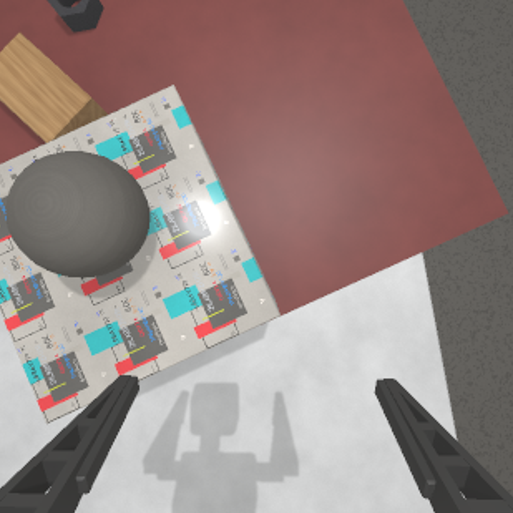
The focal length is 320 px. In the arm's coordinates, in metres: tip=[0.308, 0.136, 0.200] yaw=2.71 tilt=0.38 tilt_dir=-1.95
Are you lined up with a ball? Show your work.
Ball: at (77, 214)
Where the gripper would land: (261, 321)
Gap right in the image ≈ -0.082 m
Gap up in the image ≈ 0.056 m
Image right, in the arm's axes = (cos(yaw), sin(yaw)) = (cos(2.71), sin(2.71)) = (-0.908, 0.418)
Image up, in the arm's axes = (-sin(yaw), cos(yaw)) = (-0.418, -0.908)
Move = gap right * image right + gap up * image up = -0.082 * (-0.908, 0.418) + 0.056 * (-0.418, -0.908) = (0.051, -0.085) m
Target = tip + move = (0.308, 0.136) + (0.051, -0.085) = (0.359, 0.051) m
Distance to move = sqrt(0.051^2 + (-0.085)^2) = 0.099 m
Lined up (within 0.02 m)? 0.099 >= 0.02, so no
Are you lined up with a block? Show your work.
Block: at (39, 90)
Where the gripper would land: (261, 321)
Gap right in the image ≈ -0.195 m
Gap up in the image ≈ 0.183 m
Image right, in the arm's axes = (cos(yaw), sin(yaw)) = (cos(2.71), sin(2.71)) = (-0.908, 0.418)
Image up, in the arm's axes = (-sin(yaw), cos(yaw)) = (-0.418, -0.908)
Move = gap right * image right + gap up * image up = -0.195 * (-0.908, 0.418) + 0.183 * (-0.418, -0.908) = (0.101, -0.248) m
Target = tip + move = (0.308, 0.136) + (0.101, -0.248) = (0.409, -0.112) m
Distance to move = sqrt(0.101^2 + (-0.248)^2) = 0.268 m
Lined up (within 0.02 m)? 0.268 >= 0.02, so no
